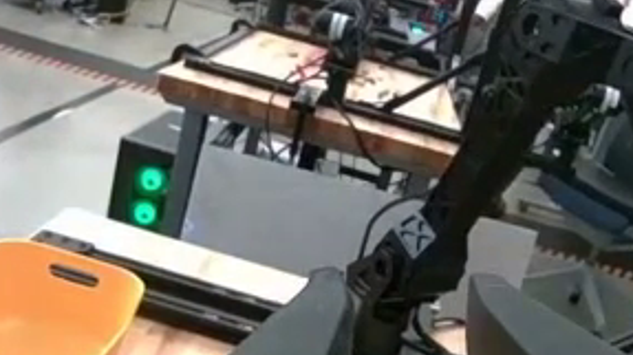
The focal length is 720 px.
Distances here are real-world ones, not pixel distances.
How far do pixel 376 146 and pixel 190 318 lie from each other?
101.9 cm

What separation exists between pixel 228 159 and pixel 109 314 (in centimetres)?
103.5

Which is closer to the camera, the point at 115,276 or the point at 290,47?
the point at 115,276

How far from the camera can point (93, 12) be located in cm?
560.3

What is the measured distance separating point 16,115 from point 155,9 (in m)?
2.64

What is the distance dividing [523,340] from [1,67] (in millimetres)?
4481

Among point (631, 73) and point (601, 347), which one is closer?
point (601, 347)

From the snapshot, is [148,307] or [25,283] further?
[148,307]

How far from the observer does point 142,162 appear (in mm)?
2221

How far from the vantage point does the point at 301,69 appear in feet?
6.44

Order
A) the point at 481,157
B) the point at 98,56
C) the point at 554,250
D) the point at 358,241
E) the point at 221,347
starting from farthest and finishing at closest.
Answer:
the point at 98,56 > the point at 554,250 > the point at 358,241 > the point at 221,347 > the point at 481,157

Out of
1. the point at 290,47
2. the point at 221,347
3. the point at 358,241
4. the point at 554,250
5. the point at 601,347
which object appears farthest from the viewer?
the point at 554,250

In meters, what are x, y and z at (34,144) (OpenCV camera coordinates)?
(-1.253, -0.147, 3.241)

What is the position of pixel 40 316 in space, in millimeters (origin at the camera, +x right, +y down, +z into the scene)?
(-248, 125, 653)

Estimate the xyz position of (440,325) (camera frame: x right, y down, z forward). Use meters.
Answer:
(0.144, 0.171, 0.821)

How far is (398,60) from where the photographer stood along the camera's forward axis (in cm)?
256.5

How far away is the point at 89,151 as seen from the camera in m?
3.31

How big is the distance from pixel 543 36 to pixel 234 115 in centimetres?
124.5

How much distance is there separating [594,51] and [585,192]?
2.40m

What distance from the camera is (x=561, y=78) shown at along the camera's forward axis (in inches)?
21.34

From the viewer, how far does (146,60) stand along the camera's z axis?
498.7cm

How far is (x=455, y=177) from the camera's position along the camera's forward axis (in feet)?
2.08

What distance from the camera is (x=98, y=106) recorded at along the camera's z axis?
3.95m
